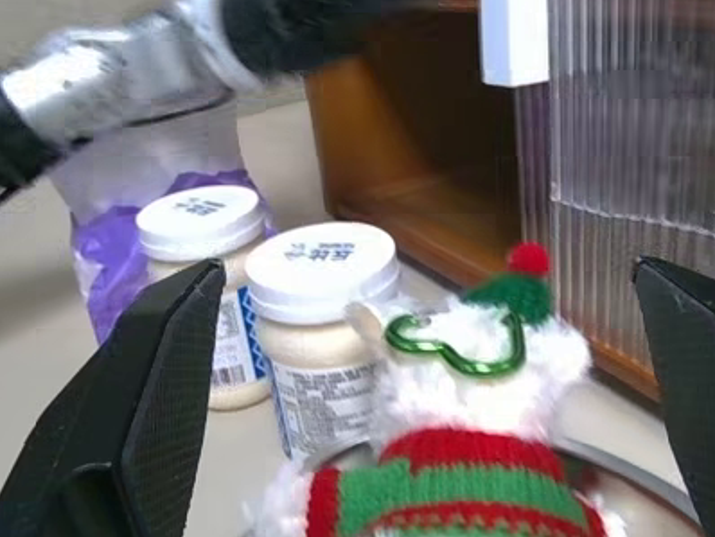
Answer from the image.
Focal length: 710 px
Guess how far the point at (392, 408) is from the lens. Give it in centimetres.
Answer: 20.1
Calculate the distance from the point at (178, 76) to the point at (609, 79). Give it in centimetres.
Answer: 21.4
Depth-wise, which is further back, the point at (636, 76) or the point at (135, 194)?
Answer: point at (135, 194)
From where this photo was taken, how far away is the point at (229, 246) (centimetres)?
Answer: 29.9
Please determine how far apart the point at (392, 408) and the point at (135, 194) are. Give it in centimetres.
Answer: 23.4
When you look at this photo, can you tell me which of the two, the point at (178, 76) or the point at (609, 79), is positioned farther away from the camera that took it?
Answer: point at (178, 76)
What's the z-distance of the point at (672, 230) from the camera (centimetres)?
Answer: 24.8
